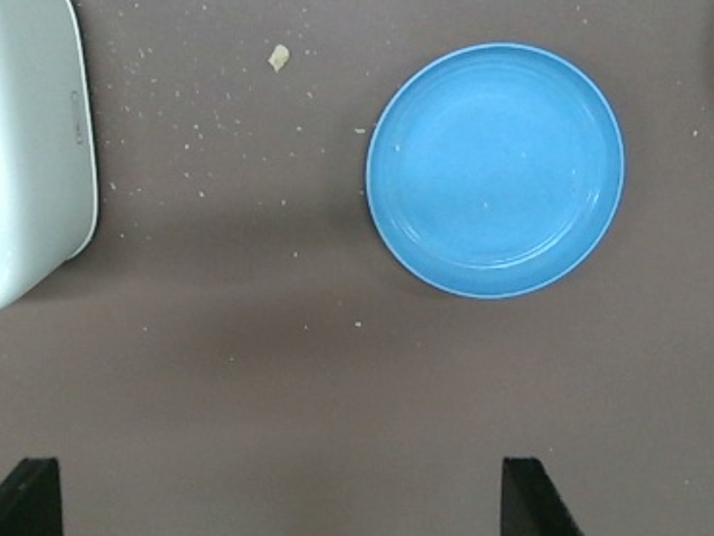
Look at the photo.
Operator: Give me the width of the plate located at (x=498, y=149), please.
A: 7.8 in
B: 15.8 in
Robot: A
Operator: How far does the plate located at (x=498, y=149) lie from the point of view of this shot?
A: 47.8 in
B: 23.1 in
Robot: B
